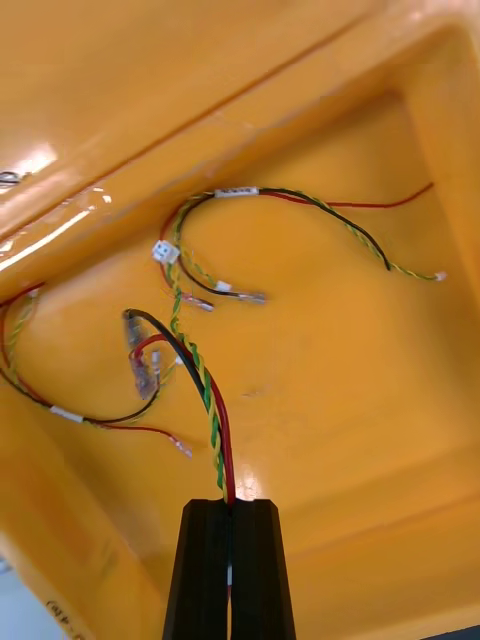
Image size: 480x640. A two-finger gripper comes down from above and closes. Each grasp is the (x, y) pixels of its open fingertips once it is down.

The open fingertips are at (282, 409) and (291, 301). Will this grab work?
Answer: No

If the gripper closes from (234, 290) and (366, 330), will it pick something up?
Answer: No

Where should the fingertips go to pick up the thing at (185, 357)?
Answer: [[126, 386], [273, 401]]

